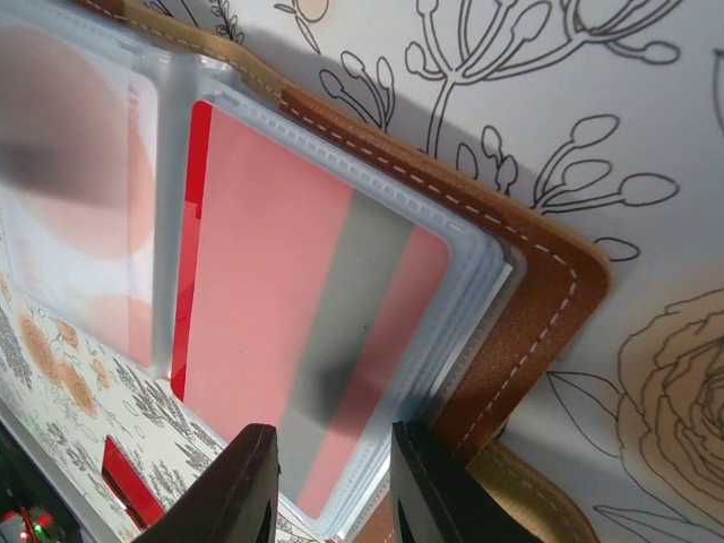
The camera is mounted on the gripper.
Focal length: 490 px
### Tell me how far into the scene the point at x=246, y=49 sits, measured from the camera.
I'd say 8.9 centimetres.

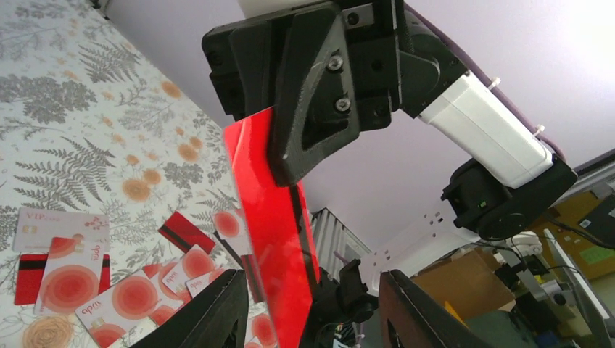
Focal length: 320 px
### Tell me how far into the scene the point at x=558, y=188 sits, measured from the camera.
I'd say 33.3 centimetres.

